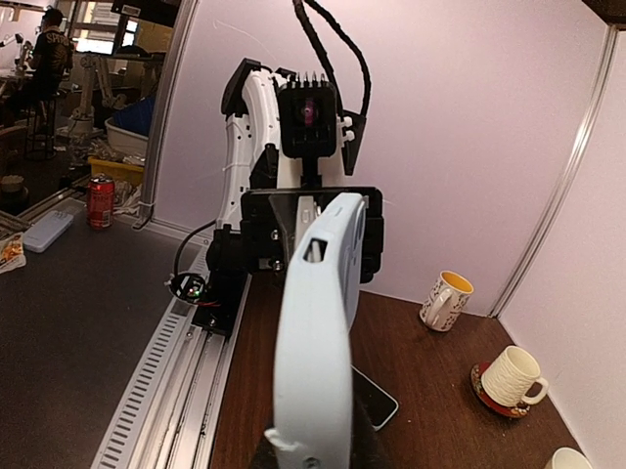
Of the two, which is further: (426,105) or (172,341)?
(426,105)

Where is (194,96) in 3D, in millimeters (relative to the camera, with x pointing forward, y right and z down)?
(640, -266, -292)

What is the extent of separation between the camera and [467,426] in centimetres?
46.4

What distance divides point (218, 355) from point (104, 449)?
0.23 m

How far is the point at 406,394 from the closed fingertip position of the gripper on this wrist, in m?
0.50

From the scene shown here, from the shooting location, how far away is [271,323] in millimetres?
579

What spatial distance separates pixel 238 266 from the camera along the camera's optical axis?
1.711ft

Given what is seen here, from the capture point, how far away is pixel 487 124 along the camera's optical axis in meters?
0.69

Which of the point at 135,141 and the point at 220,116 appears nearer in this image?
the point at 220,116

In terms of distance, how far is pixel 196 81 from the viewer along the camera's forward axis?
62.7 cm

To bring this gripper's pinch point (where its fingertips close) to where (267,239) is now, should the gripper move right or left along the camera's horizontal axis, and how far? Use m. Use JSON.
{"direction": "left", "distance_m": 0.037}

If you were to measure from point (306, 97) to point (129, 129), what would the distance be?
0.84 m

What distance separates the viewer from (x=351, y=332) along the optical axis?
62.6 centimetres

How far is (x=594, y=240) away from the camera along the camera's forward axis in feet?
2.02

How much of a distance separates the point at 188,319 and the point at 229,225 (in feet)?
0.57

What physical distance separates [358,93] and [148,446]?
27.85 inches

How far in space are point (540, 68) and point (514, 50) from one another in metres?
0.09

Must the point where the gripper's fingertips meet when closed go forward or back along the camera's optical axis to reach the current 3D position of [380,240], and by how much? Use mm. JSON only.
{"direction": "forward", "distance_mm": 145}

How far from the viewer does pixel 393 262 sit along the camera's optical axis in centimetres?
81.3

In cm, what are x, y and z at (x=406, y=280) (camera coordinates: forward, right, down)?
(83.1, 22.8, 12.6)

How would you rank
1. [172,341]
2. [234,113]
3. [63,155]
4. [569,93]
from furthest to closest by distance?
[63,155] > [569,93] > [234,113] > [172,341]

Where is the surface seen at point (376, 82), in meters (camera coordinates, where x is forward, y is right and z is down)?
(0.646, 0.123, -0.315)

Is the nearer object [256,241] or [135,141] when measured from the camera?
[256,241]

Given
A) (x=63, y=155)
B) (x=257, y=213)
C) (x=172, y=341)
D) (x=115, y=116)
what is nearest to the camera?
(x=257, y=213)

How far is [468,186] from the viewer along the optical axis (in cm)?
74.9

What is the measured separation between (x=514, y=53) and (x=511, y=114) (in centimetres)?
15.3

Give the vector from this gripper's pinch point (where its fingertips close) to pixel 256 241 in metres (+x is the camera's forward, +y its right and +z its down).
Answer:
(0.143, -0.045, -0.047)
